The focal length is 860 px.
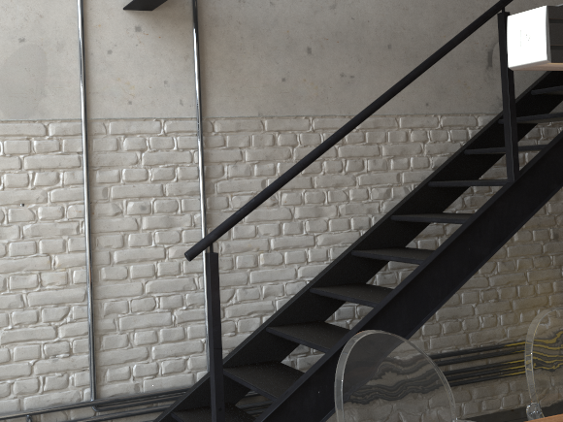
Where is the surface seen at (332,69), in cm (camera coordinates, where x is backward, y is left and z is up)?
(-458, -28, 76)

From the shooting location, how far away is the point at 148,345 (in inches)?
165

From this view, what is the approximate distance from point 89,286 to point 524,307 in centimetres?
258

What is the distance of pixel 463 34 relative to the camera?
12.5 ft

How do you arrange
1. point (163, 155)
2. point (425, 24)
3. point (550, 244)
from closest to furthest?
point (163, 155) → point (425, 24) → point (550, 244)

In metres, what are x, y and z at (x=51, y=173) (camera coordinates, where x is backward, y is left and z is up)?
(-3.99, 1.07, 0.18)

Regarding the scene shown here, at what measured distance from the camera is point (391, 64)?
474 cm

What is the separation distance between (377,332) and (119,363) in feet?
6.19

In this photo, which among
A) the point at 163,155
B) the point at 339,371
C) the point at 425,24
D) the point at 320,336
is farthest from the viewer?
the point at 425,24

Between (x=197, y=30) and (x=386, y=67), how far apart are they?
3.70ft

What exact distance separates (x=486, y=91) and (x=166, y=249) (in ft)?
6.99

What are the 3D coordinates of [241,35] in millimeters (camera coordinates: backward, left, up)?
(-4360, 207, 904)

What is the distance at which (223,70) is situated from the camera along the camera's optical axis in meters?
4.32

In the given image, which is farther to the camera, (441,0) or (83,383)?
(441,0)

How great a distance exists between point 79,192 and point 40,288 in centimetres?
47

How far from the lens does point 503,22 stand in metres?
3.91

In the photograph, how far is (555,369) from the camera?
108 inches

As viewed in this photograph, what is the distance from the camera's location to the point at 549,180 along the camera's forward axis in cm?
405

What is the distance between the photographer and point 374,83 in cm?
469

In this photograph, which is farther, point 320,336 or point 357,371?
point 320,336

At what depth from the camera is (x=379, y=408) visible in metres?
2.49

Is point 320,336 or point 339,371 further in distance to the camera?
point 320,336

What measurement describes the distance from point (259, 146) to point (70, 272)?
113cm
